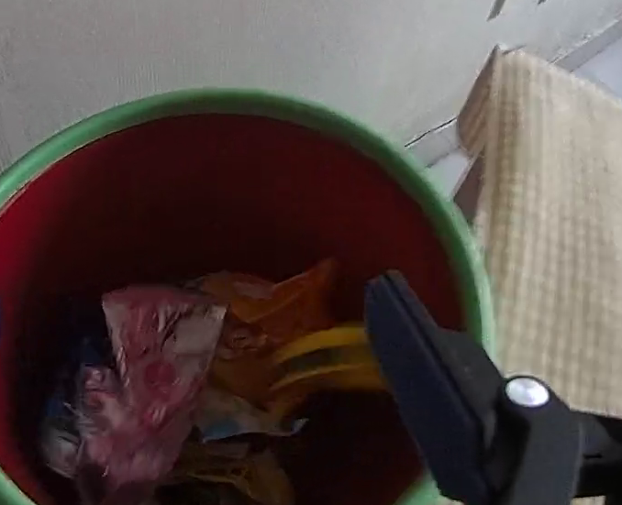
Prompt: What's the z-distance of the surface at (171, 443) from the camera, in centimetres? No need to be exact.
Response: 31 cm.

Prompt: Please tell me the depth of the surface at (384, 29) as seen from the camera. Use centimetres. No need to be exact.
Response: 59 cm.

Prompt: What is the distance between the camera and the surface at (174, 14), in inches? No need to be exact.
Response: 15 in.

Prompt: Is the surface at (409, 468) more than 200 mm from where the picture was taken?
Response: Yes.

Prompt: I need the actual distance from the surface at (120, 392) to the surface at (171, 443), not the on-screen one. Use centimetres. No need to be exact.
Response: 4 cm.

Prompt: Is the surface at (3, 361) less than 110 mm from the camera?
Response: No.

